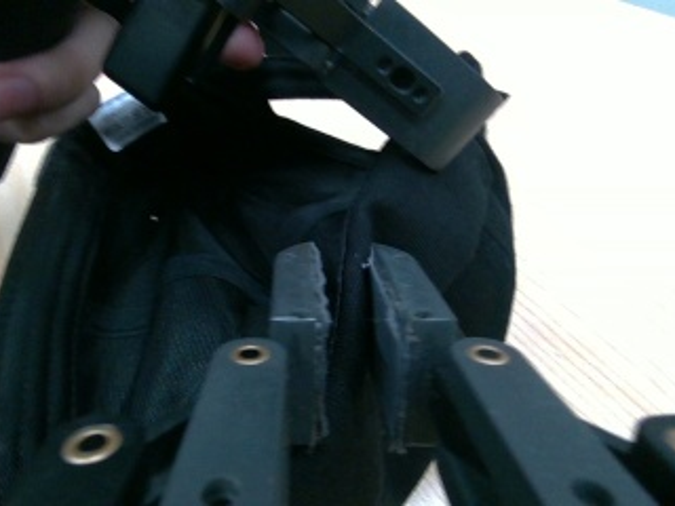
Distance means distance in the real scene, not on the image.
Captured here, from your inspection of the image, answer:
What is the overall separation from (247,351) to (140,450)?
0.071 ft

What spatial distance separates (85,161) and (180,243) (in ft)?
0.182

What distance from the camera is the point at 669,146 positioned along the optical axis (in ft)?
0.995

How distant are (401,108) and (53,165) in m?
0.172

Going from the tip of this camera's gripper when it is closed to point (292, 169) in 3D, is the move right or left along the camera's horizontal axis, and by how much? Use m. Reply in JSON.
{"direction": "left", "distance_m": 0.021}

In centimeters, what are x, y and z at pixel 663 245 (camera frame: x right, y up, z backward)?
(16.1, 0.4, -24.0)

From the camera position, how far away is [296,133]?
20.9 cm

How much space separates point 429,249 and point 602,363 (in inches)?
4.35

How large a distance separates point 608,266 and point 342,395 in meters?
0.192

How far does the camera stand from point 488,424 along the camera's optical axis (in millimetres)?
56

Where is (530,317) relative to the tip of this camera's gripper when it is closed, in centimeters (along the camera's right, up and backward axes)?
(8.3, -2.1, -9.1)

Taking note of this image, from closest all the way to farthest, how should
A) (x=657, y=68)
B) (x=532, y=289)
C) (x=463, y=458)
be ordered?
(x=463, y=458)
(x=532, y=289)
(x=657, y=68)

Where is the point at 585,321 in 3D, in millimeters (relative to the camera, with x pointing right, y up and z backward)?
(105, -29, -204)

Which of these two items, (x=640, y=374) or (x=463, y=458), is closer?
(x=463, y=458)

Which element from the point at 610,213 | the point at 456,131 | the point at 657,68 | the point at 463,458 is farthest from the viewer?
the point at 657,68

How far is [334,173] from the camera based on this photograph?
210 mm

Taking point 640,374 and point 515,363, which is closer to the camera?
point 515,363

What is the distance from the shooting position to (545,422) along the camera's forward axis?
0.186ft

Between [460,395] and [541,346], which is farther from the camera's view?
[541,346]

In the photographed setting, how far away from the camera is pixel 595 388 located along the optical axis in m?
0.182

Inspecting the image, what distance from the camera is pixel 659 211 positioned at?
10.16 inches

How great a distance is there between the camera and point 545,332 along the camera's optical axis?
0.654 feet

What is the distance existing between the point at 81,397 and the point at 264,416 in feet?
0.464

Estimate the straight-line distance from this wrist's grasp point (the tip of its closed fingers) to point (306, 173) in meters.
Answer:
0.110

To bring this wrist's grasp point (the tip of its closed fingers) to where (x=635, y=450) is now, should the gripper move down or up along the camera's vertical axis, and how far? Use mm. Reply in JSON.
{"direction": "down", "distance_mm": 17}

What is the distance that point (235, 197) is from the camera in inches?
8.48

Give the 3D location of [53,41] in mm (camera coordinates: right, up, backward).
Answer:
(-79, 59, -121)
